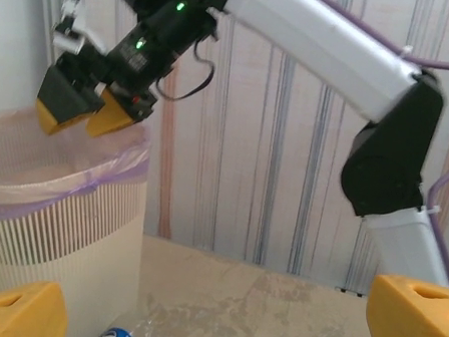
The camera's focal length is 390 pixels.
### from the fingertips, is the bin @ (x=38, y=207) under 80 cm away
yes

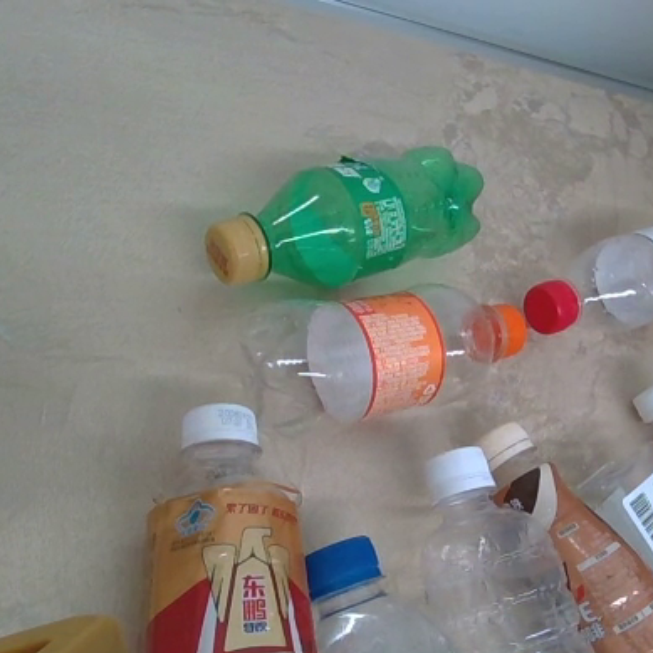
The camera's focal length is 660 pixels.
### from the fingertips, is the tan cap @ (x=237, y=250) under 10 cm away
no

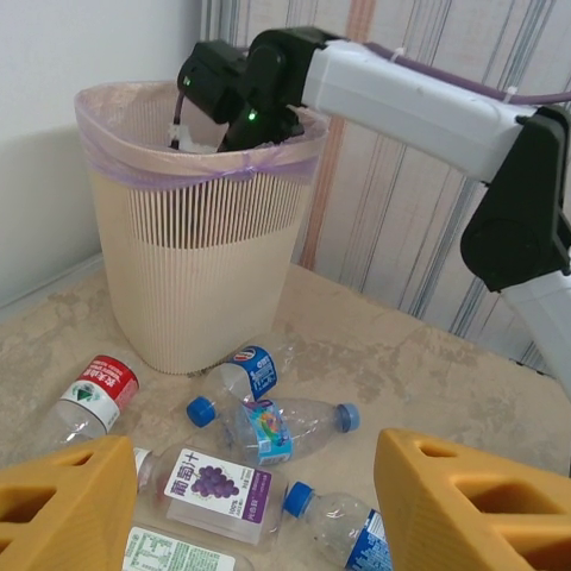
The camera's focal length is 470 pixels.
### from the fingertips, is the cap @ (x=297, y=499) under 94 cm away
yes

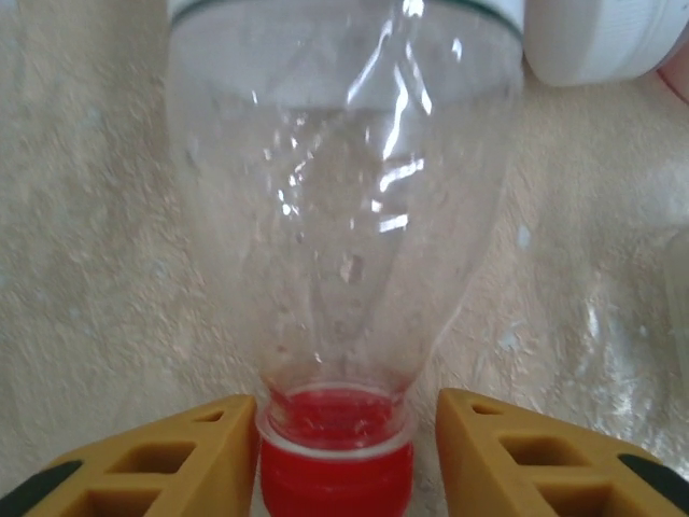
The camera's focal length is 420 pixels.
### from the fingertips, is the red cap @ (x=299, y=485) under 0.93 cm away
no

